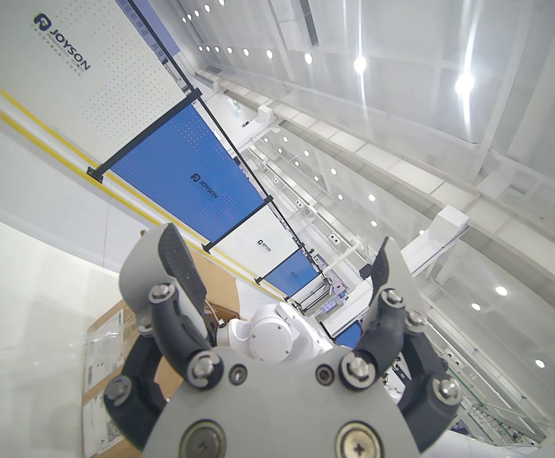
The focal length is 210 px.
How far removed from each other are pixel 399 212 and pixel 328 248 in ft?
10.713

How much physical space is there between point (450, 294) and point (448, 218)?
4.154m

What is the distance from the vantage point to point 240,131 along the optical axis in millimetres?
10018

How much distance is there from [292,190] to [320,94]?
446.5 cm

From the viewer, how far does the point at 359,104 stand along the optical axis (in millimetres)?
8376

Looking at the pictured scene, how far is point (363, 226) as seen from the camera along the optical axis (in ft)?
31.282

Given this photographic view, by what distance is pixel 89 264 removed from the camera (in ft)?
1.544

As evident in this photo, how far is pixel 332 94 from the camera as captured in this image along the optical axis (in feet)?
29.123

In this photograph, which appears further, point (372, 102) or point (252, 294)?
point (372, 102)

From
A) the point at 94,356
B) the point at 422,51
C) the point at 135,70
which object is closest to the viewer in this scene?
the point at 94,356

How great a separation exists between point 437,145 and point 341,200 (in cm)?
425.2

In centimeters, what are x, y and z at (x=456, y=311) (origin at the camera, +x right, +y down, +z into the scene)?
(696.8, 333.8, 793.9)

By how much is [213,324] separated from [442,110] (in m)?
9.177

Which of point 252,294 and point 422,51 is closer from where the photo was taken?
point 252,294

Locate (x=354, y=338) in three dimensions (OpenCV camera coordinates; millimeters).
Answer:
(2306, 3515, 6561)

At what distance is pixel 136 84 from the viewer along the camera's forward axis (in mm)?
1525

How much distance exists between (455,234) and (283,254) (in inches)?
227.65

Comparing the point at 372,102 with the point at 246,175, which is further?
the point at 372,102

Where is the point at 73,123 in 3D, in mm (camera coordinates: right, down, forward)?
(-1613, -811, 1476)

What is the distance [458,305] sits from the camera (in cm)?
801.3

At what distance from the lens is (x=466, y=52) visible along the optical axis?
4918mm

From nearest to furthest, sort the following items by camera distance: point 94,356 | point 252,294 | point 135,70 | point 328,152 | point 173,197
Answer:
point 94,356 < point 135,70 < point 173,197 < point 252,294 < point 328,152

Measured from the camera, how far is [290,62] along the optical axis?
29.282ft
